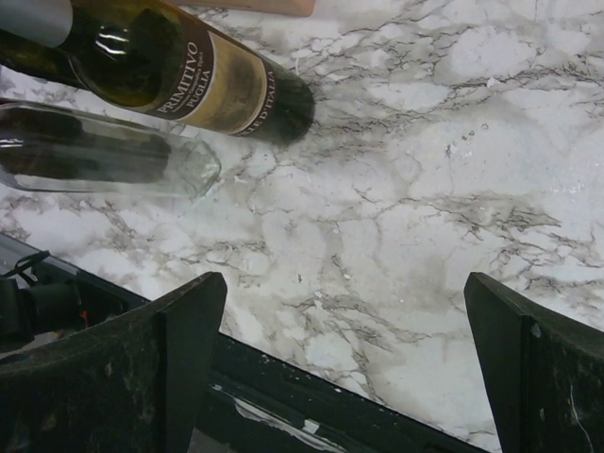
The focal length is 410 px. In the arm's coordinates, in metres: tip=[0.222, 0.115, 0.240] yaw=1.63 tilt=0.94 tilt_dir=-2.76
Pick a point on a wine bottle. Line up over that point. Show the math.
Wine bottle: pixel (45, 148)
Spot straight below the gripper: (460, 250)
Error right in the image ≈ -0.273 m
Error up in the image ≈ 0.082 m
Image right, in the arm's axes = (cos(yaw), sin(yaw)) = (cos(1.63), sin(1.63)) = (-0.059, 0.998)
Image up, in the arm's axes = (-sin(yaw), cos(yaw)) = (-0.998, -0.059)
Move = error right * image right + error up * image up = -0.273 * (-0.059, 0.998) + 0.082 * (-0.998, -0.059) = (-0.066, -0.277) m
Goal = tip + move = (0.222, 0.115) + (-0.066, -0.277) = (0.156, -0.162) m
Distance to move = sqrt((-0.066)^2 + (-0.277)^2) = 0.285 m
Lined up already (within 0.02 m)? 0.285 >= 0.02, so no
